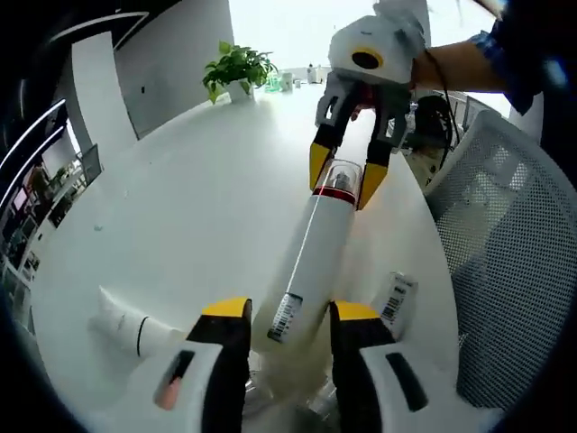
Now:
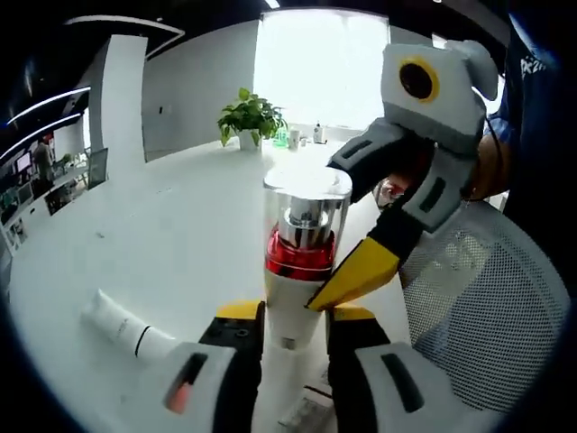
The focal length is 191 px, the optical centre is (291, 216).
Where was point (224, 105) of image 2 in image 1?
[206, 63]
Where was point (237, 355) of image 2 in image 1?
on the gripper
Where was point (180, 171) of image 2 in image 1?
[171, 139]
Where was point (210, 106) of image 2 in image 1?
[192, 70]
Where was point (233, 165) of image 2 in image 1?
[226, 118]
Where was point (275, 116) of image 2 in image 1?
[262, 62]
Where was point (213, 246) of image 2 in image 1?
[210, 208]
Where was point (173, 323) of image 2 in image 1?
[176, 311]
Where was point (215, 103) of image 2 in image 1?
[197, 65]
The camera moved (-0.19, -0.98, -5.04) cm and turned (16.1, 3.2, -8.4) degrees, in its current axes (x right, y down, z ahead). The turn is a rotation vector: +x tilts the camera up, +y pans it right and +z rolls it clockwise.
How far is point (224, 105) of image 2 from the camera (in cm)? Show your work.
Match in image 1: (206, 63)
Lens distortion: too large to triangulate
Depth by eye ~ 227.5 cm
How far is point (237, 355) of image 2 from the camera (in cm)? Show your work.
Match in image 1: it moves with the camera, so can't triangulate
Depth by eye ~ 5.6 cm
